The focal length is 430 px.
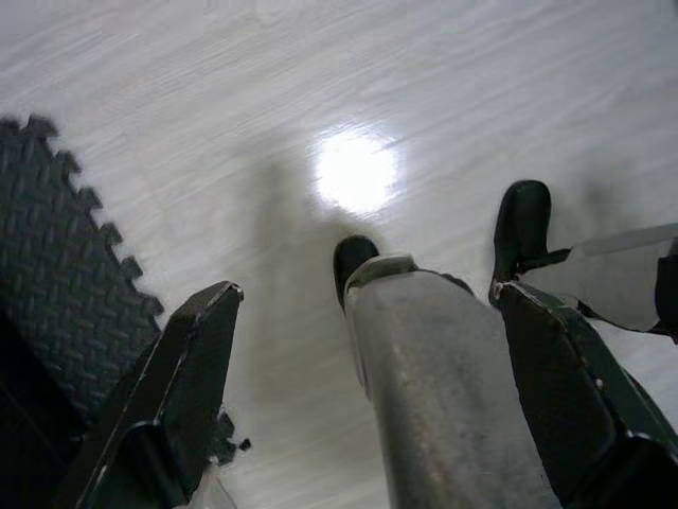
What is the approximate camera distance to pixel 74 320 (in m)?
0.568

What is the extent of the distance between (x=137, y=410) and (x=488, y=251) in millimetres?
600

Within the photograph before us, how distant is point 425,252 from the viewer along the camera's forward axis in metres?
0.602

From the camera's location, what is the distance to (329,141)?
1.899 feet

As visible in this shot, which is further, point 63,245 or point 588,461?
point 63,245

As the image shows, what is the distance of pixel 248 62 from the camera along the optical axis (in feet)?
1.792

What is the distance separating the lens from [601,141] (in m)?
0.590

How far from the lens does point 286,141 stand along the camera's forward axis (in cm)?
57.4

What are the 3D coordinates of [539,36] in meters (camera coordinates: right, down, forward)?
(0.261, -0.286, 0.565)

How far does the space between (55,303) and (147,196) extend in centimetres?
18.6

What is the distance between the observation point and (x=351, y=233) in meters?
0.597

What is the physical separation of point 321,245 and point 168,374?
0.523 meters

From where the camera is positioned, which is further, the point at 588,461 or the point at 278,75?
the point at 278,75

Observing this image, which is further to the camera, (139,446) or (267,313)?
(267,313)

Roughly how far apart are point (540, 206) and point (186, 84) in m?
0.492

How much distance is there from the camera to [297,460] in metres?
0.636

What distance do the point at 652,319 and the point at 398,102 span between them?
1.260 ft

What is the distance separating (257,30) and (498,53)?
31.6 cm

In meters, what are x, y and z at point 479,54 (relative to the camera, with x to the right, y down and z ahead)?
(0.180, -0.262, 0.565)

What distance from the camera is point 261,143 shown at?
1.875ft

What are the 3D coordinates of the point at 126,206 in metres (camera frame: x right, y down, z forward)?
(-0.288, -0.061, 0.568)
